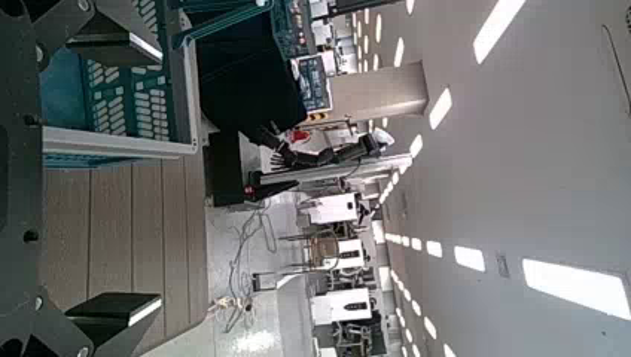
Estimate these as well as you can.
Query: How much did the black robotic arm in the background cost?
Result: The photo doesn't show what the robotic arm cost, so I can't tell.
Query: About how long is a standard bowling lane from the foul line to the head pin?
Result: It is about 18 meters, or 60 feet, long.
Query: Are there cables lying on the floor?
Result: Yes, some loose cables are lying on the floor.
Query: Report the depth value at the crate at x=112, y=89.
Result: 42.6 centimeters
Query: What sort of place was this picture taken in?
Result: A large indoor lab or workshop
